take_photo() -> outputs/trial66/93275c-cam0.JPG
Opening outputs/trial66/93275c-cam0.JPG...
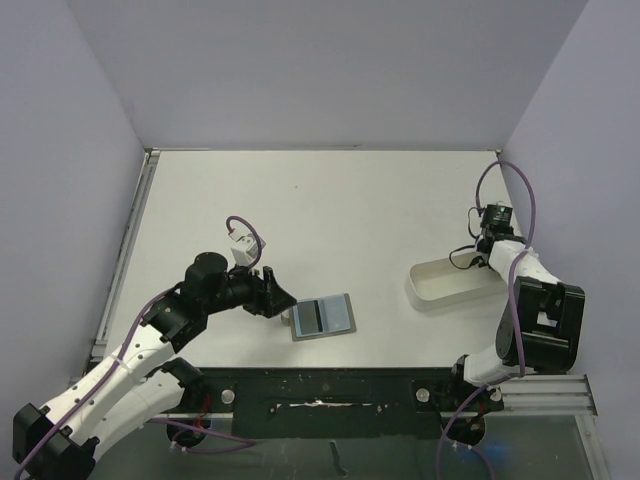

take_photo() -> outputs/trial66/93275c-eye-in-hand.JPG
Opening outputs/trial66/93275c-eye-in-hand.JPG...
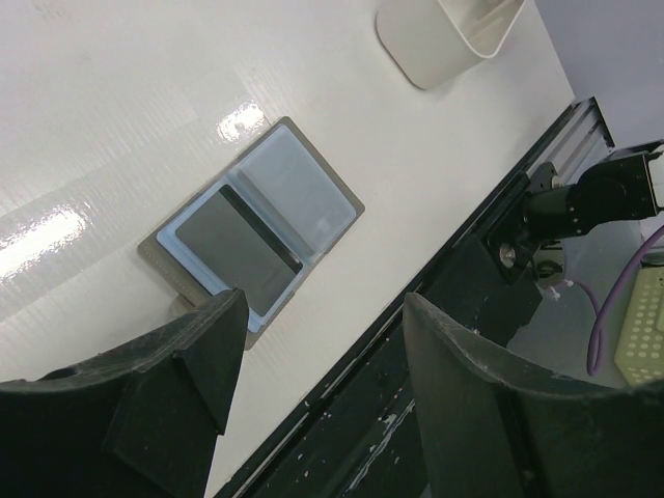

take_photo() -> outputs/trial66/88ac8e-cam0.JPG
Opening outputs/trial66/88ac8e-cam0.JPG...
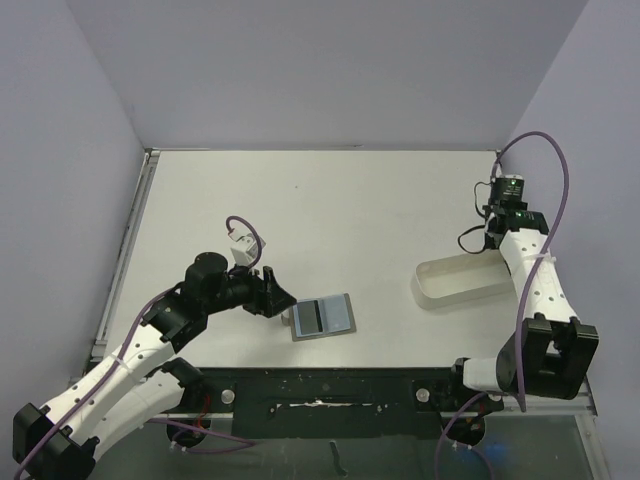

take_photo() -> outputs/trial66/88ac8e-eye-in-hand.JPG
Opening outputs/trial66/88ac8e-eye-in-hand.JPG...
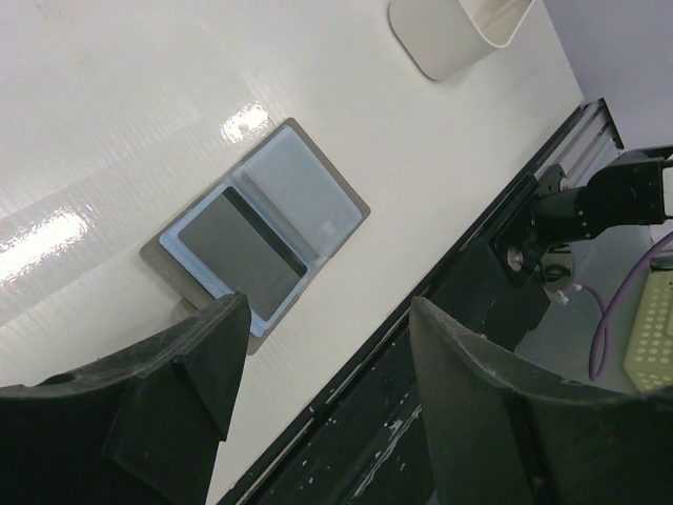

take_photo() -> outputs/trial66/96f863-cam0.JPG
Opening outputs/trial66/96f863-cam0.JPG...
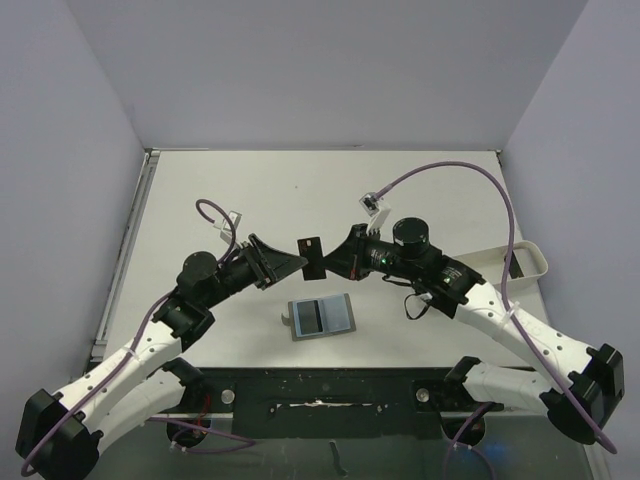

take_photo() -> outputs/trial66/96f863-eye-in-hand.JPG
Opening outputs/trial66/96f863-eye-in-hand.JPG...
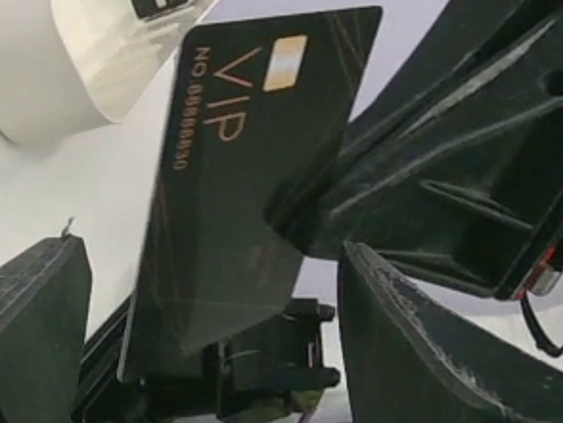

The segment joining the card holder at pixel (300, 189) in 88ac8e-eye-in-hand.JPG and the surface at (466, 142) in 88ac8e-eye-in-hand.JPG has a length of 233 millimetres.
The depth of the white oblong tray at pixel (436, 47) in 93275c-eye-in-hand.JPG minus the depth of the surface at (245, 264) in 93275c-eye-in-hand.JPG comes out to 94 millimetres.
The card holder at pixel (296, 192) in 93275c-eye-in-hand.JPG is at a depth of 317 millimetres.
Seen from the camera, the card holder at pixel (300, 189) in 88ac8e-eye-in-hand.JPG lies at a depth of 317 millimetres.
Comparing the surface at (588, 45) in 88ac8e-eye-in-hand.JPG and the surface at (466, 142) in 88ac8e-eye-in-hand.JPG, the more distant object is the surface at (588, 45) in 88ac8e-eye-in-hand.JPG.
